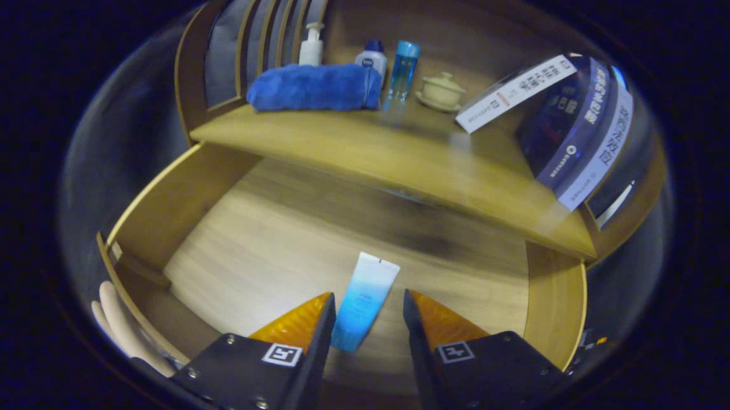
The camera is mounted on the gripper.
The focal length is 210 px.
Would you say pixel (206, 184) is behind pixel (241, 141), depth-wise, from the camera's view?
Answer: yes
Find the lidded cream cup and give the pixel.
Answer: (442, 91)
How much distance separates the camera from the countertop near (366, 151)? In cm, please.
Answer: 18.4
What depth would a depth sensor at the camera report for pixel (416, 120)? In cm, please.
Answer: 25.7
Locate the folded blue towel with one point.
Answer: (315, 88)
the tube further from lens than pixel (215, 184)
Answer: no
